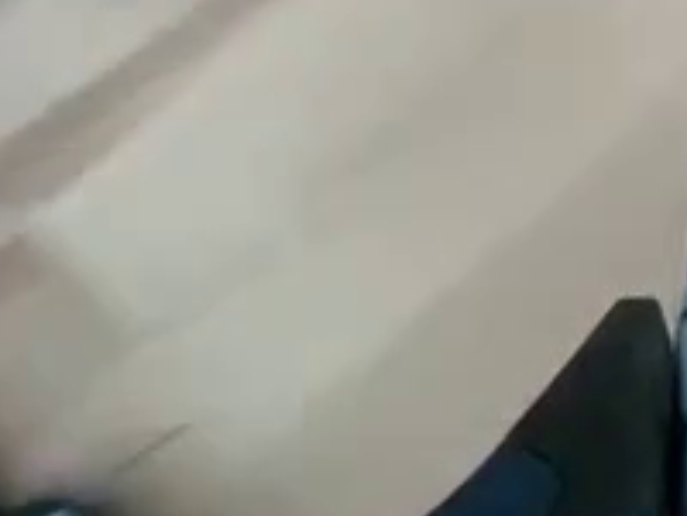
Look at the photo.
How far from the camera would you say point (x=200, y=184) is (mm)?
328

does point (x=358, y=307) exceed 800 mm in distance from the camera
No

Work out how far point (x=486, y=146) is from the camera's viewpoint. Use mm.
322

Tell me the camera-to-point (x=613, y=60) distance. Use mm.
316

